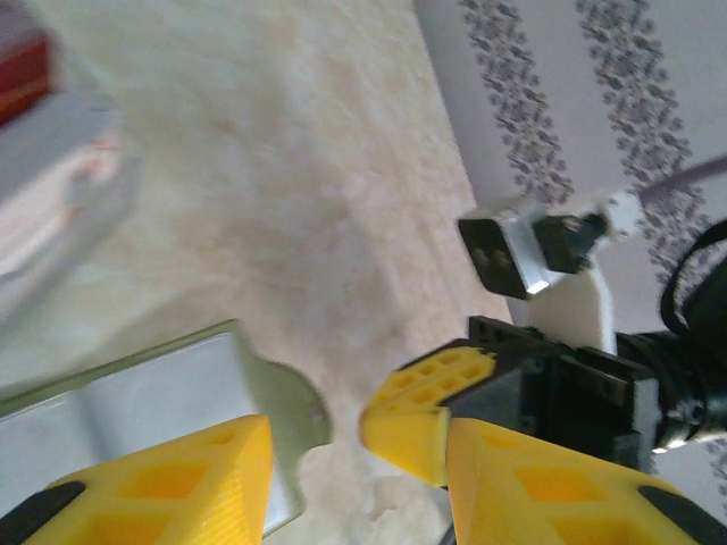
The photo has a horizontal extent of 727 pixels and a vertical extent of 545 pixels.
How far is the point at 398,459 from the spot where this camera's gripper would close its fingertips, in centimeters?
9.7

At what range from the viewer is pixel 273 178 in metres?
0.32

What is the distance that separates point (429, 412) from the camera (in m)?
0.17

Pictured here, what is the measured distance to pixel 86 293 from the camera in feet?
0.67

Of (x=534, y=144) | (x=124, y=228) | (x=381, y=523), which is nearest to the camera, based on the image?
(x=124, y=228)

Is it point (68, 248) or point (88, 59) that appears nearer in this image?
point (68, 248)

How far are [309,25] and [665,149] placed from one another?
44.2 cm

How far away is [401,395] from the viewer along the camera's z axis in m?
0.19

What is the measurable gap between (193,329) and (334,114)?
0.778ft

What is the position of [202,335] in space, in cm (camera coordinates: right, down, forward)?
(-7.3, 2.8, 21.2)

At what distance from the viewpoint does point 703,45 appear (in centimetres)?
49.2

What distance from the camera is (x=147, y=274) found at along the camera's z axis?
9.03 inches

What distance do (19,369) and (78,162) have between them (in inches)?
3.45

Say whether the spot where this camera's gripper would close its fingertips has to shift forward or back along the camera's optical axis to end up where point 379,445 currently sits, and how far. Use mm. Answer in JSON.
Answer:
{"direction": "forward", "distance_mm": 91}

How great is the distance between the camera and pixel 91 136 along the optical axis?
16.6 cm

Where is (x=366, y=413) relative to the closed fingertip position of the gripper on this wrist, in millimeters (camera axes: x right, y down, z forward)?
(4, 24, 95)

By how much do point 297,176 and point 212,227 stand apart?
0.303 feet

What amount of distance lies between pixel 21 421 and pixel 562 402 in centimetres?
22.1

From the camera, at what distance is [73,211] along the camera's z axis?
179mm

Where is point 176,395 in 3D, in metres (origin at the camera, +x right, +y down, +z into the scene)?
(-0.080, 0.054, 0.199)

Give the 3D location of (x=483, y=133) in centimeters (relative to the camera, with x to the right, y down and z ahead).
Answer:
(18.6, -20.8, 65.0)

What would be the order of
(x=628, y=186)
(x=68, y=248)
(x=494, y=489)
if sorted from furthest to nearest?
(x=628, y=186) > (x=68, y=248) > (x=494, y=489)

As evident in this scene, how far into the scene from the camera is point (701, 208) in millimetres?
525

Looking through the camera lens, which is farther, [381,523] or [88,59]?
[381,523]

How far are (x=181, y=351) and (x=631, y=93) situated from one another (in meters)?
0.59

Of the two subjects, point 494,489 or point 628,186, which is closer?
point 494,489

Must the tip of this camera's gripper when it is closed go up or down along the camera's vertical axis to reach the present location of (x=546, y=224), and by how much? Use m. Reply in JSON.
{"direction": "up", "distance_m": 0.055}
